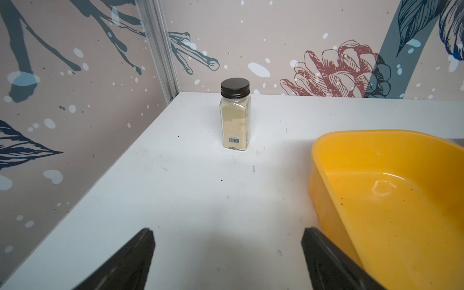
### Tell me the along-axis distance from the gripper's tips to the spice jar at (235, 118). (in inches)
6.6in along the approach axis.

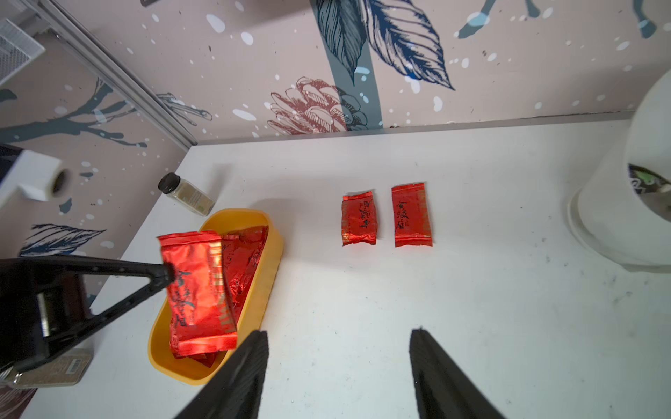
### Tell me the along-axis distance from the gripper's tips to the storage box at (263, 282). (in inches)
8.6in along the approach axis.

